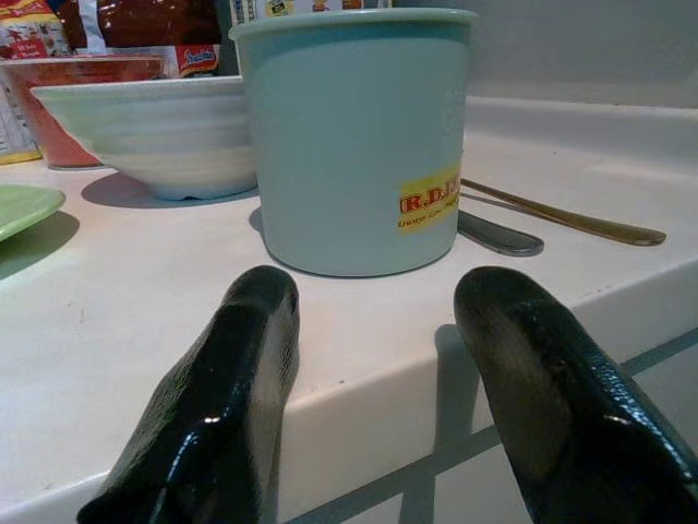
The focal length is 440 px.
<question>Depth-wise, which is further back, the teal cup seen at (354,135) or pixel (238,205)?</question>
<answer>Pixel (238,205)</answer>
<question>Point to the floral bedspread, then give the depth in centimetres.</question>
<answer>No floral bedspread in view, so I can't say.</answer>
